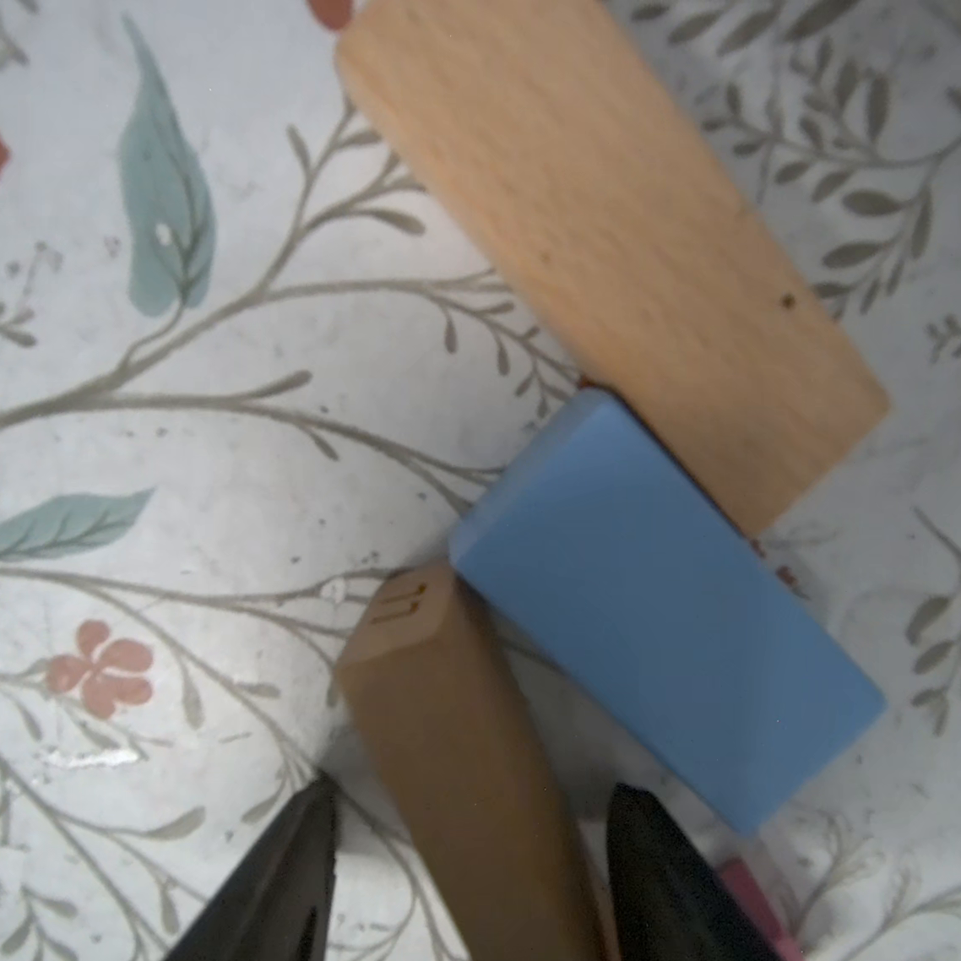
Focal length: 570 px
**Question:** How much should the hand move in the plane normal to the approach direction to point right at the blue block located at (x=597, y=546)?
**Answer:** right 1.5 centimeters, then up 4.9 centimeters

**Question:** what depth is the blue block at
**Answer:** 7.5 centimeters

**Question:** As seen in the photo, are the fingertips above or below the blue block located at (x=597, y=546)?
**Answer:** below

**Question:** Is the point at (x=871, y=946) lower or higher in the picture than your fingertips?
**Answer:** lower

